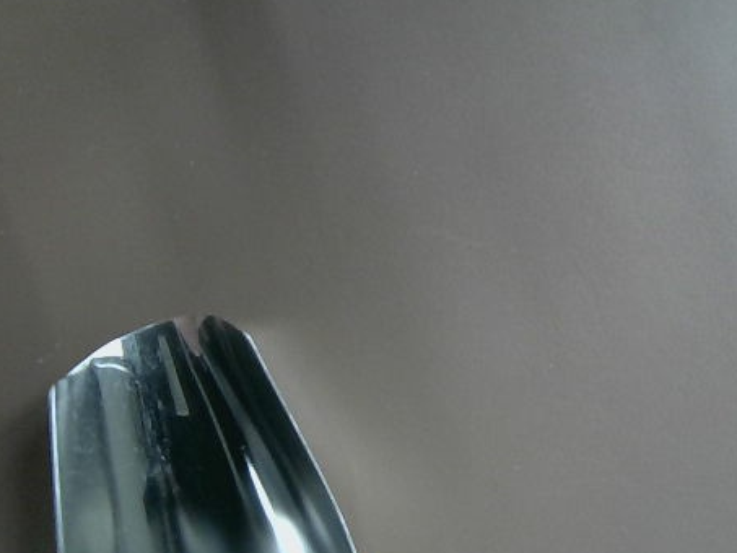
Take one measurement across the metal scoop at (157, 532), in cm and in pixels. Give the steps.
Actual size: about 9.3 cm
Opposite edges: (57, 541), (341, 518)
Apparent size = sqrt((341 - 57)^2 + (541 - 518)^2) = 285 px
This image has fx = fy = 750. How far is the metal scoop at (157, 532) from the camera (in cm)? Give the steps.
Depth = focal length * actual size / apparent size = 750 * 9.3 / 285 = 24.5 cm
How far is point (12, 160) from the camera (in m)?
0.265
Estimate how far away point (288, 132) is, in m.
0.269
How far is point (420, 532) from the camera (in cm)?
28.2
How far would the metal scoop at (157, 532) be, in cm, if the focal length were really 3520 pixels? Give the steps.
Depth = focal length * actual size / apparent size = 3520 * 9.3 / 285 = 114.9 cm
